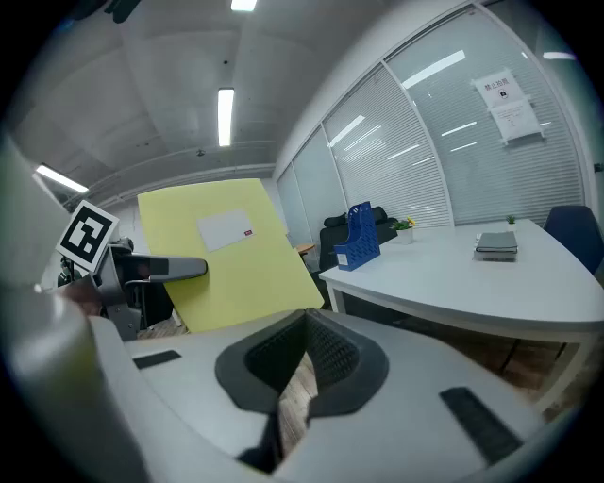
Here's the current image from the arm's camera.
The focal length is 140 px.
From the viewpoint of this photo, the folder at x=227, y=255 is 21.8 cm away.
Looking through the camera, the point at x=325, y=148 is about 175.5 cm away.
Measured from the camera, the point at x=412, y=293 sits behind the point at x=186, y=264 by 16.5 cm.
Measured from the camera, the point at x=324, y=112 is 153.9 cm away.
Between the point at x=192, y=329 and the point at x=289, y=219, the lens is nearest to the point at x=192, y=329.
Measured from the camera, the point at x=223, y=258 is 21.1 cm away.
